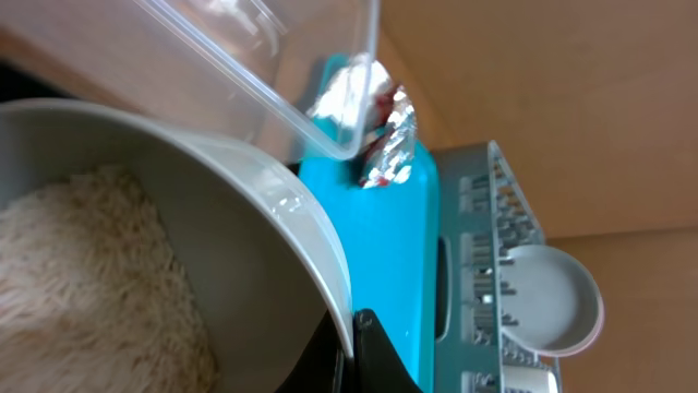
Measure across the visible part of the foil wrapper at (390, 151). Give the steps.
True size ≈ 10.5 cm
Edge pixels: (382, 185), (406, 93)
Size in pixels = √((406 − 382)² + (185 − 93)²) = 95 px
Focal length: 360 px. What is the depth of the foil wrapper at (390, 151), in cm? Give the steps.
Distance from the camera = focal length × true size ÷ size in pixels = 360 × 10.5 ÷ 95 = 39.8 cm
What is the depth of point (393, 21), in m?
0.548
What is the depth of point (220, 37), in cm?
28.4
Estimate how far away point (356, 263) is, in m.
0.380
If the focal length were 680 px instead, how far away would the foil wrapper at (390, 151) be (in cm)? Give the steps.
Distance from the camera = focal length × true size ÷ size in pixels = 680 × 10.5 ÷ 95 = 75.2 cm
